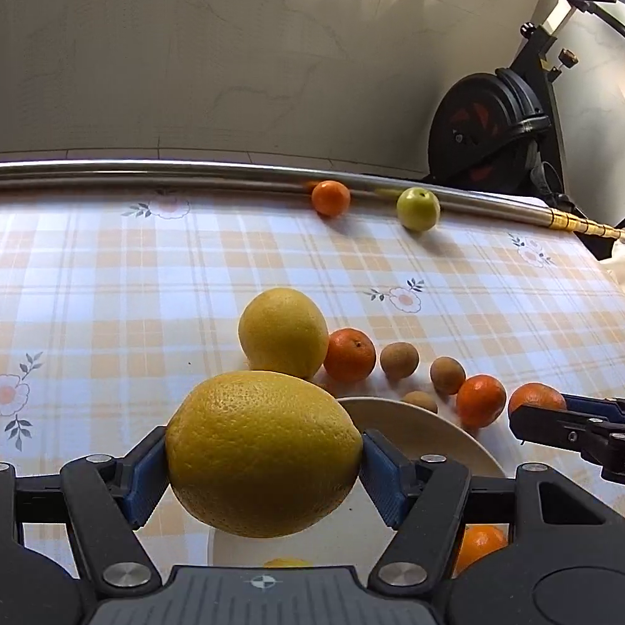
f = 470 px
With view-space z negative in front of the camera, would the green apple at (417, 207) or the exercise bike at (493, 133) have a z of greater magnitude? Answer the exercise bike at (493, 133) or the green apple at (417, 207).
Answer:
the exercise bike
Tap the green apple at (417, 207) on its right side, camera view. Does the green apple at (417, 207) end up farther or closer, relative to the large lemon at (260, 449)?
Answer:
closer
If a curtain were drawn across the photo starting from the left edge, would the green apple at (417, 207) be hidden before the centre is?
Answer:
no
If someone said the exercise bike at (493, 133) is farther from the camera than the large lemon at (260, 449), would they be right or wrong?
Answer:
right
